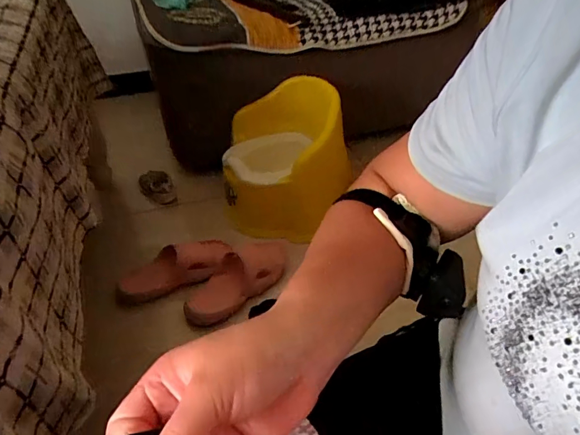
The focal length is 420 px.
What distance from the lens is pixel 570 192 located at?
202mm

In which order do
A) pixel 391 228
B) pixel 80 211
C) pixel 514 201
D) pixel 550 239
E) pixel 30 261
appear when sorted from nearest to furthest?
1. pixel 550 239
2. pixel 514 201
3. pixel 391 228
4. pixel 30 261
5. pixel 80 211

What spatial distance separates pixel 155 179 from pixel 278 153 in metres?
0.342

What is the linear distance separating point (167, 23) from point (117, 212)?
19.81 inches

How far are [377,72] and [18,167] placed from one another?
94.5 centimetres

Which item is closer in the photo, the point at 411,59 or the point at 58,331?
the point at 58,331

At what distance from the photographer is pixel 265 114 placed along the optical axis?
4.009ft

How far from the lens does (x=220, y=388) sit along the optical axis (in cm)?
19.3

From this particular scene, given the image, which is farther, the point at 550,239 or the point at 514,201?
the point at 514,201

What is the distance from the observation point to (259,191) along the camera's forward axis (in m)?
1.010

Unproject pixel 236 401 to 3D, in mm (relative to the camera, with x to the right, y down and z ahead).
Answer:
(-25, 85, 193)

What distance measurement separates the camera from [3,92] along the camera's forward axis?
1.627 ft

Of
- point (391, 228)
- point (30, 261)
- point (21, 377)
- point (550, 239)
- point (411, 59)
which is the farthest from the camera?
point (411, 59)

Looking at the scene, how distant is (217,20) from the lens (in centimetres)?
105.9

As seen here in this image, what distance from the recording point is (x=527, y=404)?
0.211 meters

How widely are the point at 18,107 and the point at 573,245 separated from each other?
1.937 feet

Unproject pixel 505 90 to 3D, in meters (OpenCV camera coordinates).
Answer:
(0.119, -0.070, 0.231)

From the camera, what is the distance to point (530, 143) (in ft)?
0.732

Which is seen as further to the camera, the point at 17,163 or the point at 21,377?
the point at 17,163

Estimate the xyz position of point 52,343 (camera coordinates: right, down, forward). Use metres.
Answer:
(-0.261, 0.139, 0.461)

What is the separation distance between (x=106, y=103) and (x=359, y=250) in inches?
45.20

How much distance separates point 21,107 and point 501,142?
1.816 feet

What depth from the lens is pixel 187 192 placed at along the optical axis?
1173mm
